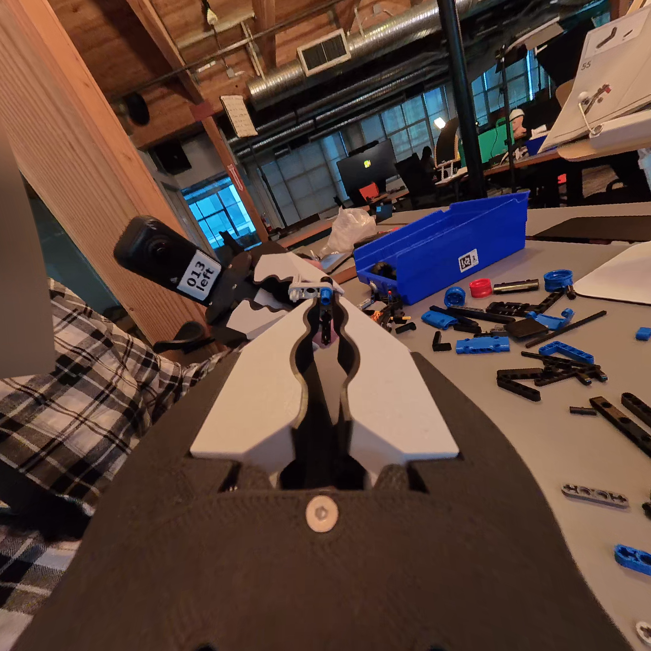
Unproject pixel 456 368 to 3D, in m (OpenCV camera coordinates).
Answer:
(0.154, 0.051, 0.322)

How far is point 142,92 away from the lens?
3.848 meters

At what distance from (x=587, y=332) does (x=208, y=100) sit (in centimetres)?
547.8

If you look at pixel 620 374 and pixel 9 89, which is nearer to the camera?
pixel 620 374

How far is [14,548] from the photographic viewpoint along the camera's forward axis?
16.2 centimetres

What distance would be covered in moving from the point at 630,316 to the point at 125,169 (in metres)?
0.873

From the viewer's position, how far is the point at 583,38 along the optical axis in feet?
4.311

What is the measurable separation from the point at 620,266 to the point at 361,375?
479 mm

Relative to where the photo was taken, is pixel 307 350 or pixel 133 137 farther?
pixel 133 137

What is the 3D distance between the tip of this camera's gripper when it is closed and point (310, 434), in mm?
193

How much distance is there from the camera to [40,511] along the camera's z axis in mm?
180

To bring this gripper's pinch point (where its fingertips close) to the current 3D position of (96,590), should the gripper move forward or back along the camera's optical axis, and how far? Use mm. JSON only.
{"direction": "back", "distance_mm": 111}

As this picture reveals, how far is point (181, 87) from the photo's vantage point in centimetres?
394.9

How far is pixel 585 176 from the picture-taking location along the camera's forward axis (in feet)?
10.542

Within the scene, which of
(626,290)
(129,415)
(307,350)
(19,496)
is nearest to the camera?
(307,350)

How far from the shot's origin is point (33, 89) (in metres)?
0.504

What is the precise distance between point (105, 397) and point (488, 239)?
609 mm

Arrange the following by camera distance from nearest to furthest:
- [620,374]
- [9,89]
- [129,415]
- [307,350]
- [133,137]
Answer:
1. [307,350]
2. [620,374]
3. [129,415]
4. [9,89]
5. [133,137]

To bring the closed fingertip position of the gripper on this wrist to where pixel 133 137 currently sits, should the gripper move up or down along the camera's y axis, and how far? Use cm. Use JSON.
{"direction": "up", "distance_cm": 288.8}

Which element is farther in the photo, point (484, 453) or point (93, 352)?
point (93, 352)

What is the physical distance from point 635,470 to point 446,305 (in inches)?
11.50

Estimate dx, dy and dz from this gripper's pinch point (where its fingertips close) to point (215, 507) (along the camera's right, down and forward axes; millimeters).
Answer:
(-21, 48, -102)

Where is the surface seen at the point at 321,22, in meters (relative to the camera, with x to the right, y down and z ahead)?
(-0.060, -4.261, 3.841)

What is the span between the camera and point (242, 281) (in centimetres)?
23.3

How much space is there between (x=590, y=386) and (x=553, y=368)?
0.096 feet

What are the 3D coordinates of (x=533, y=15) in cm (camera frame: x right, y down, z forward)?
(360.7, -536.2, 472.8)

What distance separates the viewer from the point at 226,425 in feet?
0.228
